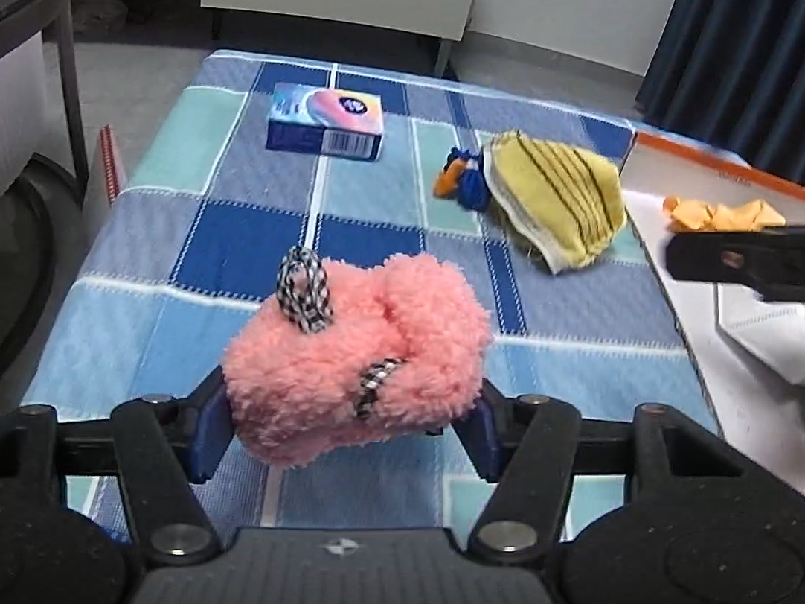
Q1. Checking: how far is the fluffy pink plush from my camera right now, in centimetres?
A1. 12 cm.

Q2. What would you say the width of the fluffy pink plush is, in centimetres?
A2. 6 cm.

